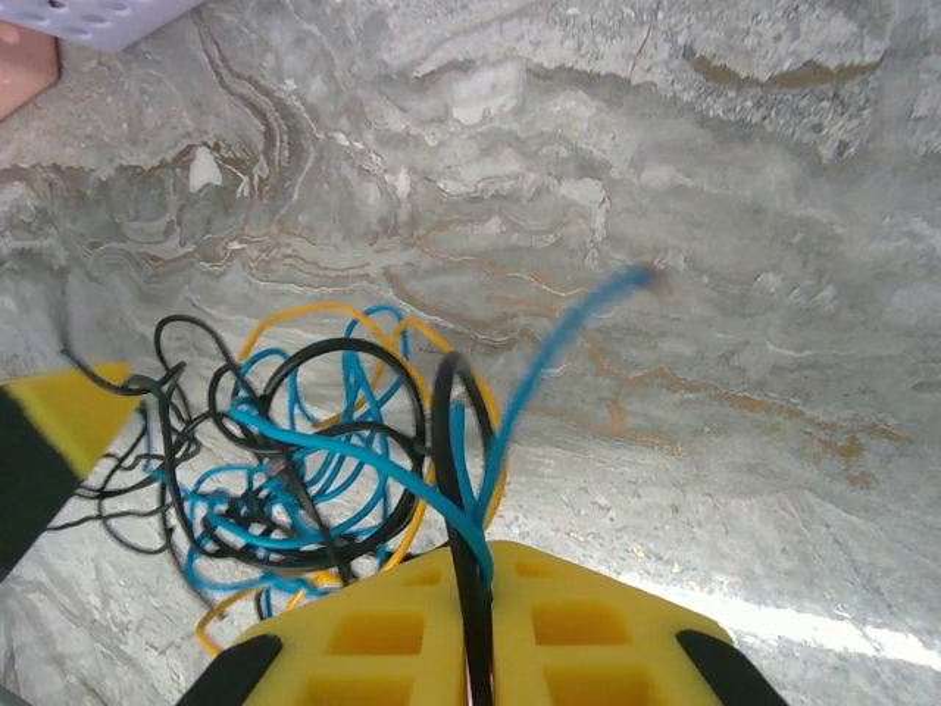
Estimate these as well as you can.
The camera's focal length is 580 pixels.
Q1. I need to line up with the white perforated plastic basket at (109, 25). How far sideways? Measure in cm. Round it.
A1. 15 cm to the left

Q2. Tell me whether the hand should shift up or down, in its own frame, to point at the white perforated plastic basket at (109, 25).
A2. up

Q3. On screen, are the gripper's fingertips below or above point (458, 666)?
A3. above

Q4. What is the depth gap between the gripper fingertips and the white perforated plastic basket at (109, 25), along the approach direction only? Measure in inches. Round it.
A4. 8 in

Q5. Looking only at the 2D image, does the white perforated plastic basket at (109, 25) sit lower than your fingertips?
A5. no

